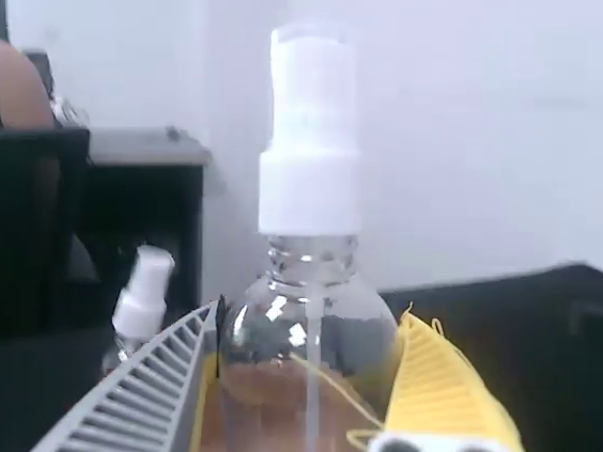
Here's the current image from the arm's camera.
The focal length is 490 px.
**Which of the spot at pixel (x=186, y=390) or the spot at pixel (x=467, y=183) is the shorter distance from the camera?**
The spot at pixel (x=186, y=390)

**Which of the spot at pixel (x=353, y=324) or the spot at pixel (x=405, y=167) is the shorter distance from the camera?**
The spot at pixel (x=353, y=324)

**Which of the spot at pixel (x=419, y=395) or the spot at pixel (x=454, y=161) is the shorter distance from the camera?**
The spot at pixel (x=419, y=395)

**Between the spot at pixel (x=560, y=161) and the spot at pixel (x=186, y=390), what's the distance?**
76cm

**Is the gap between the camera and the spot at pixel (x=560, y=161) smaller than 150cm?**
Yes

**If you measured straight from the spot at pixel (x=419, y=395) to the spot at pixel (x=405, y=167) with a ruler, what would you get?**
99cm

